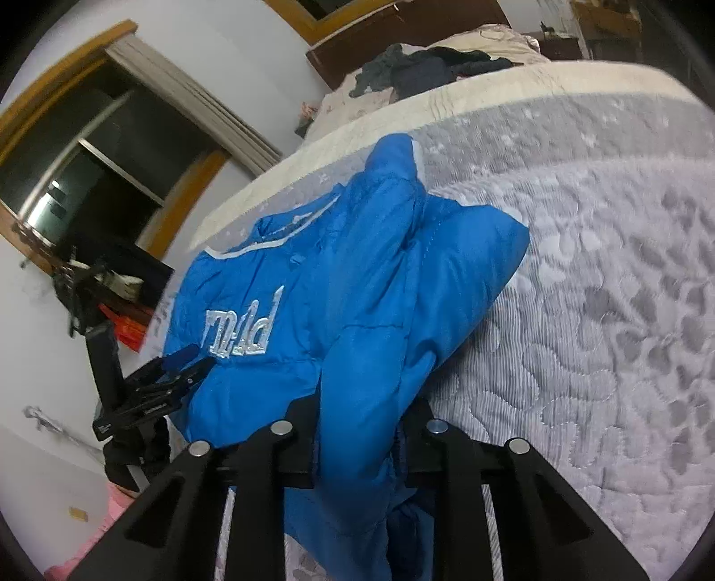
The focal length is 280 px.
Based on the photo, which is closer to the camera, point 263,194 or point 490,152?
point 490,152

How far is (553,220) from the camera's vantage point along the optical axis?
163 millimetres

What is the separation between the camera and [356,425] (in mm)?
80

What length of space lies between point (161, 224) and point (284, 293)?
1922mm

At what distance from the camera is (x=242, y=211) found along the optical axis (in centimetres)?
60.3

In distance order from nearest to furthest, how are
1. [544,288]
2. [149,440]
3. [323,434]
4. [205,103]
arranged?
[323,434], [544,288], [149,440], [205,103]

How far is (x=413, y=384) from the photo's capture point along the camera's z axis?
9.0cm

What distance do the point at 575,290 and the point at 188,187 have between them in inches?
88.77

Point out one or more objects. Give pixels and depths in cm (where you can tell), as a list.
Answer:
- padded lobe (464, 258): 10.2 cm
- grey quilted bed (603, 277)

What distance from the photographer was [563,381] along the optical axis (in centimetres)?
12.1

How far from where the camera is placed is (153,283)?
3.844 ft

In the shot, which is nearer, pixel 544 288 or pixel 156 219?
pixel 544 288

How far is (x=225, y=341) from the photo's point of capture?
9.74 inches

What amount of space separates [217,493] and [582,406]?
0.575 feet

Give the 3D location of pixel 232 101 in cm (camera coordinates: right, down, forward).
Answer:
(-109.3, -176.7, 170.4)

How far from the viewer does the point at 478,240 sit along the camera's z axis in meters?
0.10

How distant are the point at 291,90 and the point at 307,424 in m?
3.36

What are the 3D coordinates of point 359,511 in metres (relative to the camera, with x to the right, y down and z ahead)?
(0.001, 0.077, 0.080)
